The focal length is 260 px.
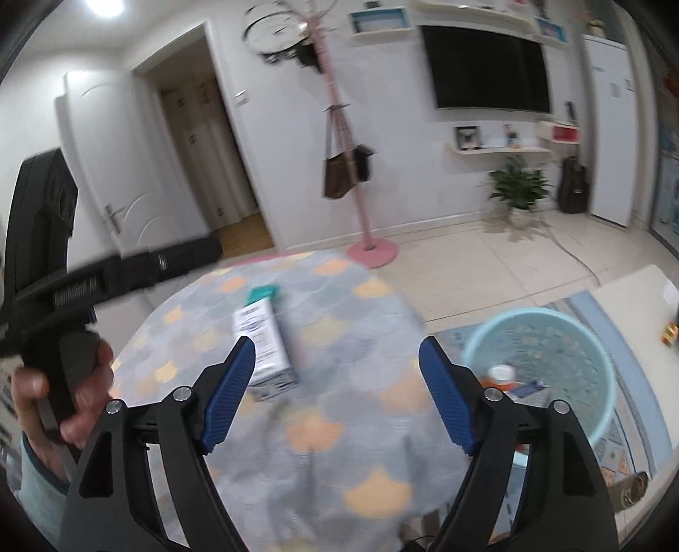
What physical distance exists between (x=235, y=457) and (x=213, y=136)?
11.224 feet

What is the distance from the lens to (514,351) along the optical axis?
38.9cm

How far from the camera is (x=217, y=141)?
8.797 feet

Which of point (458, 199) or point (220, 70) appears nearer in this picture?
point (220, 70)

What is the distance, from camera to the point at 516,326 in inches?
14.24

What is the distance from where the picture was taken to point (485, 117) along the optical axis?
1.394m

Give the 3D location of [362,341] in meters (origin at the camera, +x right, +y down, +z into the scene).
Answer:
(0.026, 0.074, 0.294)

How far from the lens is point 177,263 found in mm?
106

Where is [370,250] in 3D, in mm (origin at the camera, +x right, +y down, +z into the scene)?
(210, -177, 1798)

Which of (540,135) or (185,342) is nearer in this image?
(185,342)

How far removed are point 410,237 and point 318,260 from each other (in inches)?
60.88

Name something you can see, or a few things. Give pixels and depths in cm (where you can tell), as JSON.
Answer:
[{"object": "orange-capped bottle", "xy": [501, 374], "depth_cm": 37.6}, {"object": "white box", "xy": [265, 346], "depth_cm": 27.3}, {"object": "metal cylinder", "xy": [632, 488]}, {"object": "round table", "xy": [340, 463], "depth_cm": 18.8}, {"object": "potted plant", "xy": [518, 191], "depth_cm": 143.5}, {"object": "pink coat stand", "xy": [371, 251], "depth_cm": 178.1}]

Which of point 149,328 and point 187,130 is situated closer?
point 149,328

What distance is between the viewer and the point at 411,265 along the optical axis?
5.255 feet

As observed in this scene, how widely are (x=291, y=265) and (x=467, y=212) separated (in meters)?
1.800

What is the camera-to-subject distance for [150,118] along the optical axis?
4.799 feet

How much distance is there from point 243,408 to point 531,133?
7.748 ft

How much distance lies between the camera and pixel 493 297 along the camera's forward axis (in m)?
1.208
